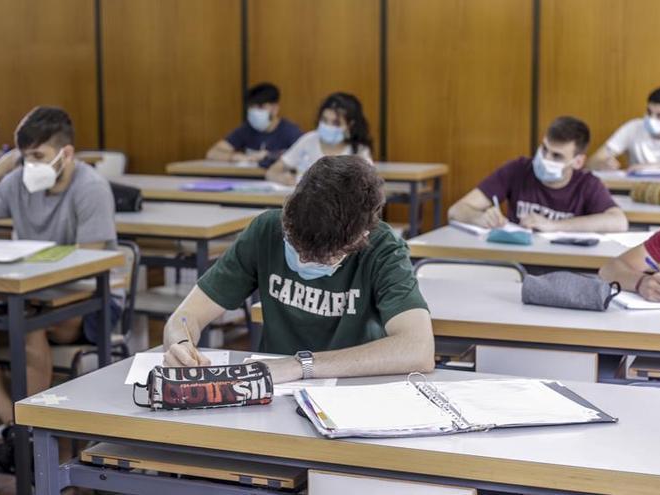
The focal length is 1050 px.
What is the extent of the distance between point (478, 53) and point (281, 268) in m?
5.80

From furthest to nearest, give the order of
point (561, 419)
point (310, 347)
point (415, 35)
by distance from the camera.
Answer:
point (415, 35) > point (310, 347) > point (561, 419)

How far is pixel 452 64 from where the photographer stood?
8066mm

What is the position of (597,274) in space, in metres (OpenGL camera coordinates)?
(0.91, -0.09, -3.57)

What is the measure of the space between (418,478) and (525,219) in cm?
260

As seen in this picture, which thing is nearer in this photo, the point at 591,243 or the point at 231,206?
the point at 591,243

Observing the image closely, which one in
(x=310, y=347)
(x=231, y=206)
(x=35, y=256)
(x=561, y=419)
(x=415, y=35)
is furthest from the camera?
(x=415, y=35)

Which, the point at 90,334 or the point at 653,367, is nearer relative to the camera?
the point at 653,367

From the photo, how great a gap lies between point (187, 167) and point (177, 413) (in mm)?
5218

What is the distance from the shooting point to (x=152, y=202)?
17.5 ft

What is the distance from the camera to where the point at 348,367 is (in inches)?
87.4

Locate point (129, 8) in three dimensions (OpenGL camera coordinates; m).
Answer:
(-1.73, 2.06, -9.10)

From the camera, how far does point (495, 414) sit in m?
1.92

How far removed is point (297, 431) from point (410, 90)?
6.56 metres

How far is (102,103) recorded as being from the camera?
30.7 feet

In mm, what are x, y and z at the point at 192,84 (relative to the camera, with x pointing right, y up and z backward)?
(-1170, 1388, -8983)

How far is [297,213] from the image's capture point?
7.14 feet

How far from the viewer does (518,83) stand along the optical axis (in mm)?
7879

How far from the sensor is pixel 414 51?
26.8 feet

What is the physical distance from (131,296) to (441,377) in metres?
1.93

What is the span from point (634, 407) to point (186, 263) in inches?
107

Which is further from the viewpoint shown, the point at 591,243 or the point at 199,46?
the point at 199,46

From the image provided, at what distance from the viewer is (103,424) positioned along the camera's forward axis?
6.51 ft
